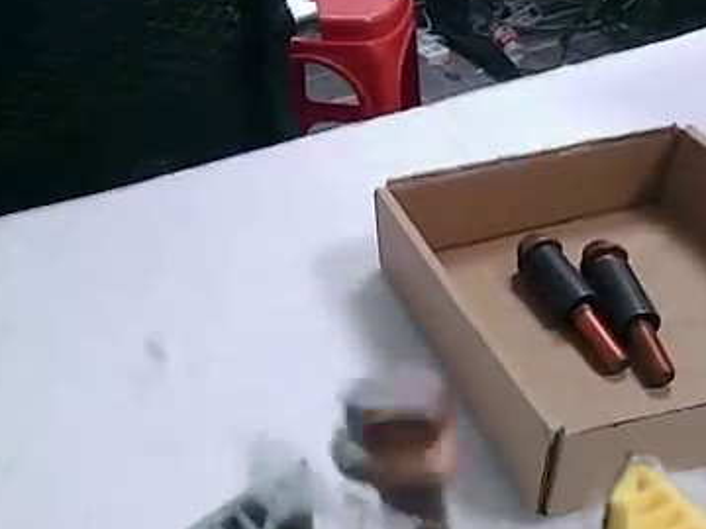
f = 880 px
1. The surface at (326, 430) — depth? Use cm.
32.3
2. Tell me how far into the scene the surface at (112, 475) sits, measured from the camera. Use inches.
12.2
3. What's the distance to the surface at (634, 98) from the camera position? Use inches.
20.6
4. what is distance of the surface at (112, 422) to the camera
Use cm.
33.1
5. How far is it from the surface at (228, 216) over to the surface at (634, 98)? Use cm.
25.1
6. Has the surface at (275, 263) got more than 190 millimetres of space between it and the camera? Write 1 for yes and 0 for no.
1
